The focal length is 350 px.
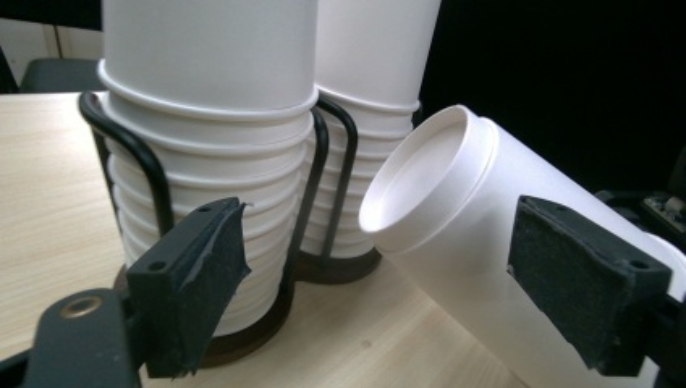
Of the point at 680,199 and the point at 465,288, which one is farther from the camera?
the point at 680,199

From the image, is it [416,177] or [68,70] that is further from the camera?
[68,70]

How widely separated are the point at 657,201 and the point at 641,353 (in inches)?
7.59

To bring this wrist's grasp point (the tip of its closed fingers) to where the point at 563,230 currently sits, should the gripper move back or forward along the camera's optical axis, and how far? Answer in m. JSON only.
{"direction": "back", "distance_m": 0.038}

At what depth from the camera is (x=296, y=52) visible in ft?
0.43

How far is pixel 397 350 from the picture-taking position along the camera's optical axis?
0.23 meters

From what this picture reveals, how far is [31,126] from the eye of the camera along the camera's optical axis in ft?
1.11

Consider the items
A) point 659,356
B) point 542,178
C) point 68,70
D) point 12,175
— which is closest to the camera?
point 659,356

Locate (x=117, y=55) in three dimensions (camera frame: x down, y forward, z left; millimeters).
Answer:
(-48, 120, 78)

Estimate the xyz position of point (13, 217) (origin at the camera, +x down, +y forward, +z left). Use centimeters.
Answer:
(1.6, 24.2, 22.8)

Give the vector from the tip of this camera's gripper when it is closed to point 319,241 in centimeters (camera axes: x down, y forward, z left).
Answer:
(2.6, 13.3, 2.6)

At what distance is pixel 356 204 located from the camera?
0.775ft

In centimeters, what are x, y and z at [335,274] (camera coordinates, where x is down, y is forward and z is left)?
(5.8, 25.6, 0.6)

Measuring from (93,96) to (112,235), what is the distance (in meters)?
0.14

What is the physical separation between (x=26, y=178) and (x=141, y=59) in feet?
0.81

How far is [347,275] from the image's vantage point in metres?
0.26

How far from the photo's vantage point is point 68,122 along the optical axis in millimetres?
360

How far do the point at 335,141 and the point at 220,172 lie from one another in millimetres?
92

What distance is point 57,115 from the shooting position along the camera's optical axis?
0.36 m

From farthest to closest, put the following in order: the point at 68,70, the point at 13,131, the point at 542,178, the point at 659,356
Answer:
the point at 68,70 > the point at 13,131 > the point at 542,178 > the point at 659,356

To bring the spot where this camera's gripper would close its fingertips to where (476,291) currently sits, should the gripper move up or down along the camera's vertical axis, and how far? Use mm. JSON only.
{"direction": "down", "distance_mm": 26}

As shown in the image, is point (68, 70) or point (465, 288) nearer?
point (465, 288)

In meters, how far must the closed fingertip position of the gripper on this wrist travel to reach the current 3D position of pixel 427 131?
0.05

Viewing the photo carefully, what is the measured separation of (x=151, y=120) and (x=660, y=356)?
0.484 ft

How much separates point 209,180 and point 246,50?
4.9cm

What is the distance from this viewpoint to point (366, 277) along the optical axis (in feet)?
0.90

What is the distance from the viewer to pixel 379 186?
0.504 ft
